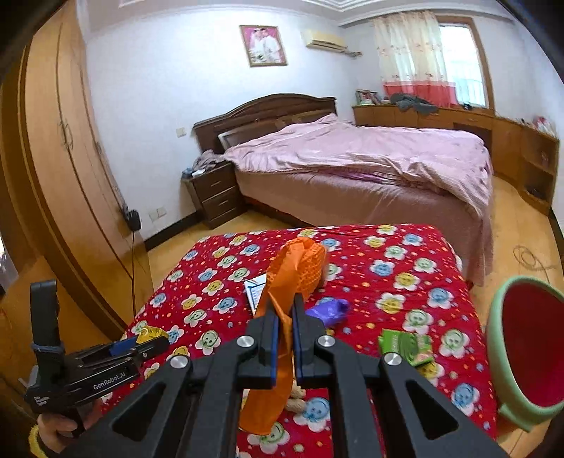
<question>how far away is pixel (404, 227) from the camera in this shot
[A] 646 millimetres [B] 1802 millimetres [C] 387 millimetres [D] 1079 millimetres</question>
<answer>C</answer>
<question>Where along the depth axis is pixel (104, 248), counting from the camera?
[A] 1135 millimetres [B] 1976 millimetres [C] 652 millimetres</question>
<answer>C</answer>
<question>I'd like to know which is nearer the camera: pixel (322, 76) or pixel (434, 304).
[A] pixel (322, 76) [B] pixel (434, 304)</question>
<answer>B</answer>
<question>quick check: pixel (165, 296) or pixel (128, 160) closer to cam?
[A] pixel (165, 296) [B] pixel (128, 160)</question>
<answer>A</answer>
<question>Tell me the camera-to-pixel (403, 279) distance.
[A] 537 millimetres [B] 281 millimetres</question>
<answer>B</answer>
